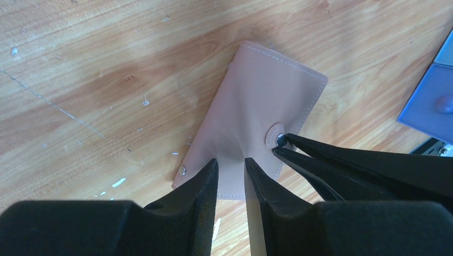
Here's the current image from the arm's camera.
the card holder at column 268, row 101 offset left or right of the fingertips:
right by 2.4 cm
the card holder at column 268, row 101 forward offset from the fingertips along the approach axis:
2.8 cm
